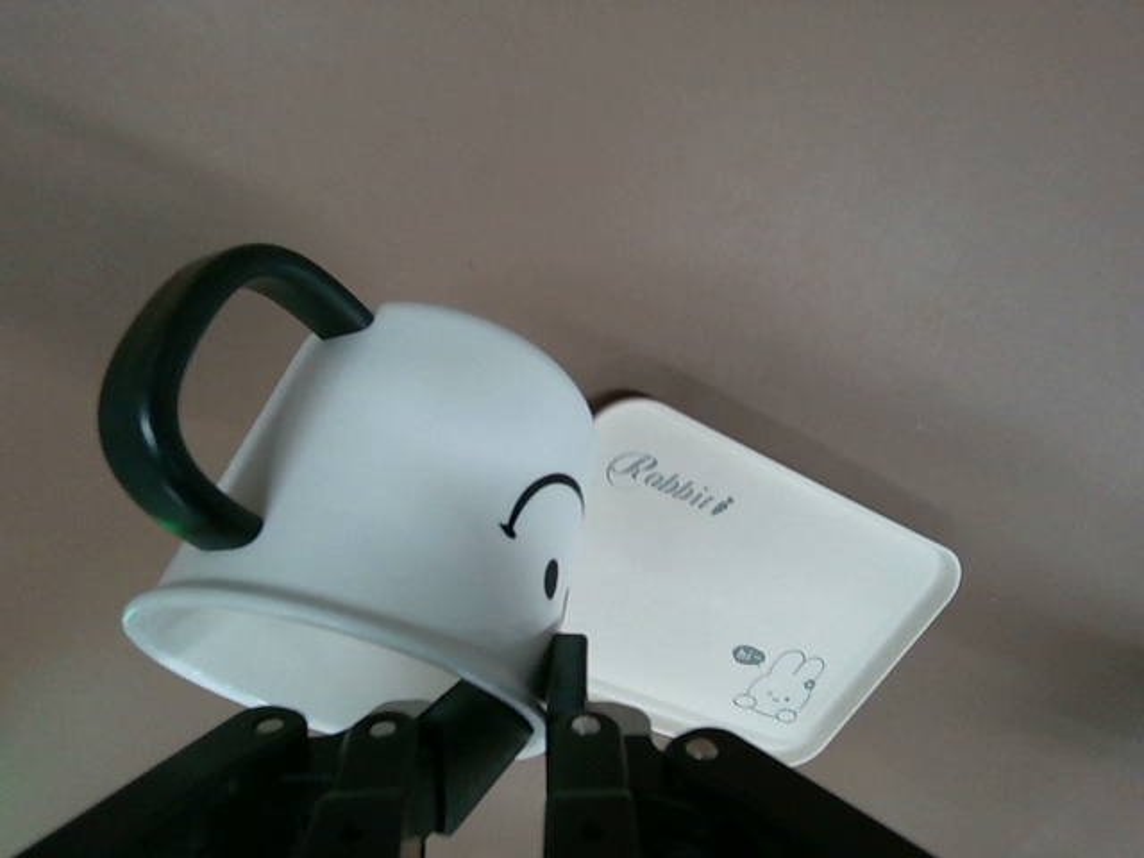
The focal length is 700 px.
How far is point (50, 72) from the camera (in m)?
0.310
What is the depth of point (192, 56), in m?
0.315
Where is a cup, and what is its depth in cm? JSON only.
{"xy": [379, 549], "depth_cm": 12.1}
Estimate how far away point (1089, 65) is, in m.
0.370
